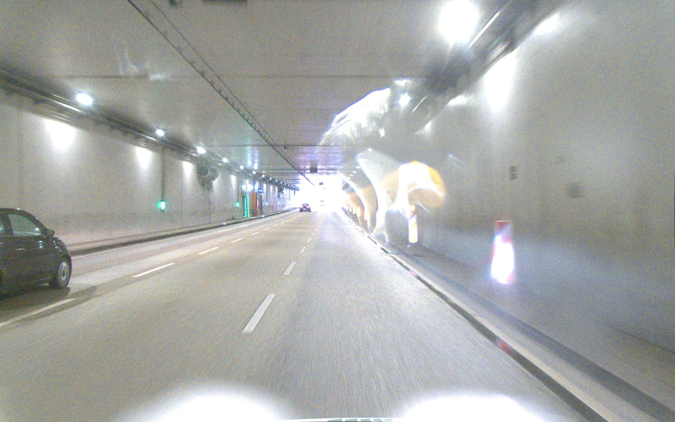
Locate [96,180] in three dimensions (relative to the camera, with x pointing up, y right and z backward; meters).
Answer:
(1.01, -9.54, -21.98)

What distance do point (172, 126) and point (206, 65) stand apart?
1207 cm

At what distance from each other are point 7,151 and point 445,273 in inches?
494

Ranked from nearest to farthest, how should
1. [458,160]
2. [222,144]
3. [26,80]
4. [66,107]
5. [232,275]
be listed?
1. [232,275]
2. [458,160]
3. [26,80]
4. [66,107]
5. [222,144]

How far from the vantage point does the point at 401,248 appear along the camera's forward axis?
66.9 ft

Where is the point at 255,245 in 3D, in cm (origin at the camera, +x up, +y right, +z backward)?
(-140, -335, -2166)

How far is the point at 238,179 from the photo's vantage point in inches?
2191

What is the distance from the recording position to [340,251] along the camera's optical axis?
19728 mm

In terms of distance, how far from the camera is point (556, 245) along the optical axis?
867cm

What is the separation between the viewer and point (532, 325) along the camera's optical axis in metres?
7.01

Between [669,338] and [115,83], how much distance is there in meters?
16.7

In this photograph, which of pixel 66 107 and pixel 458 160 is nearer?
pixel 458 160

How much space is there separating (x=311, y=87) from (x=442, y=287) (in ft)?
31.3

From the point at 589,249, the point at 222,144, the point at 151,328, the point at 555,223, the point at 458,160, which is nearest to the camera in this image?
the point at 151,328

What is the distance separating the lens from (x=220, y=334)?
22.3 ft

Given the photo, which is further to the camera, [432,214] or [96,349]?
[432,214]

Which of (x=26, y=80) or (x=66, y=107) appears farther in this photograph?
(x=66, y=107)

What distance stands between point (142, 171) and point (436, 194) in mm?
15614

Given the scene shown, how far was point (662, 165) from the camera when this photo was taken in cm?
590

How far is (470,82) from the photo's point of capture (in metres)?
14.0

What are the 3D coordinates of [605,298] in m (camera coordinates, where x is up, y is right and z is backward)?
(-1.08, 3.27, -7.07)

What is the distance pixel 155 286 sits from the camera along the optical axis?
34.6 ft

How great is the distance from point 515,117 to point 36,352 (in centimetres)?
851
